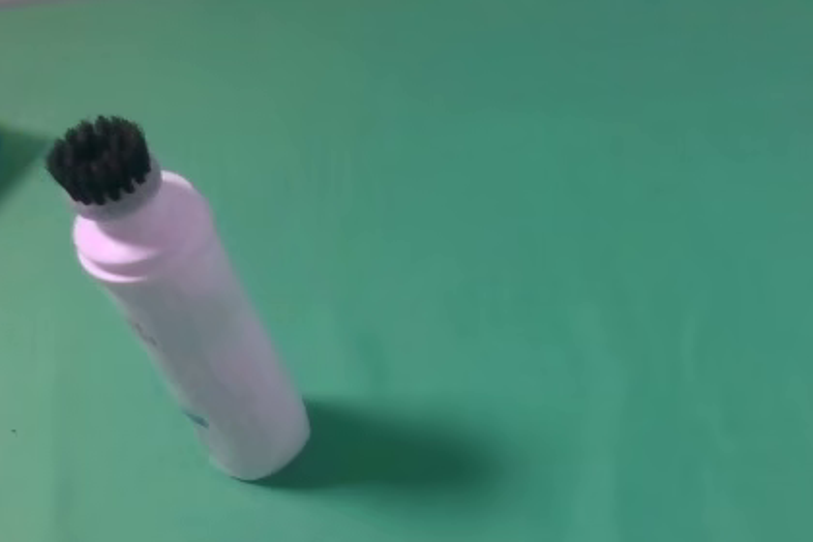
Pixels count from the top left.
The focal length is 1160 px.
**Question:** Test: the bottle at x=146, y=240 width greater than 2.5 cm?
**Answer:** Yes.

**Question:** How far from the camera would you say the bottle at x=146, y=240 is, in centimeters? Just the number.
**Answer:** 33.9

